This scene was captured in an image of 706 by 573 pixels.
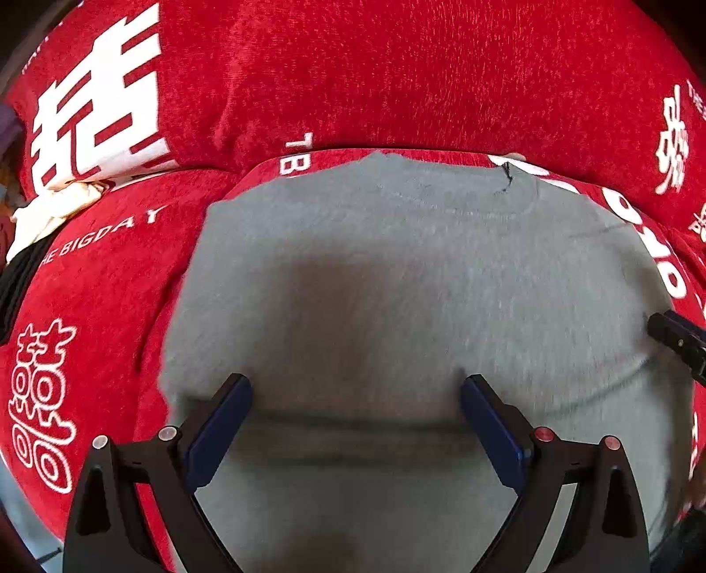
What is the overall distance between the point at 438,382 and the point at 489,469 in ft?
0.170

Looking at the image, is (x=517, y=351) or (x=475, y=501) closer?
(x=475, y=501)

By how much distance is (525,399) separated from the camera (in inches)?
4.65

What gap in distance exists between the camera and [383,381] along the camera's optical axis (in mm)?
130

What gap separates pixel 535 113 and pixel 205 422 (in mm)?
354

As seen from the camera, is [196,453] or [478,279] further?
[478,279]

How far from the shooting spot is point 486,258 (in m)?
0.170

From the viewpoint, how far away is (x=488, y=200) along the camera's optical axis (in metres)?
0.207

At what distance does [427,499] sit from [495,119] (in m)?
0.317

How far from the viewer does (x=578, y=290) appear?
0.155 meters

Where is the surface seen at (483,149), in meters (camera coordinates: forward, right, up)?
(0.248, 0.144, 0.172)

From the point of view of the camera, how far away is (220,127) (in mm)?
233

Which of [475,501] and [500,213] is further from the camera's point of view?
[500,213]

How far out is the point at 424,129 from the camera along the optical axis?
233 mm

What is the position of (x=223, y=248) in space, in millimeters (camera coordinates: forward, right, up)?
(178, -94, 39)

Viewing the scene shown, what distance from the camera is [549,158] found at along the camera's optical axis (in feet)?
0.776

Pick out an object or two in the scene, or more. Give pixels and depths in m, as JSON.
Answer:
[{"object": "small grey garment", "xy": [411, 282], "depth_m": 0.160}, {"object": "red cover", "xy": [397, 75], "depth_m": 0.181}]

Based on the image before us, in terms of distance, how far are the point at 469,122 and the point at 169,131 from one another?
0.334 m
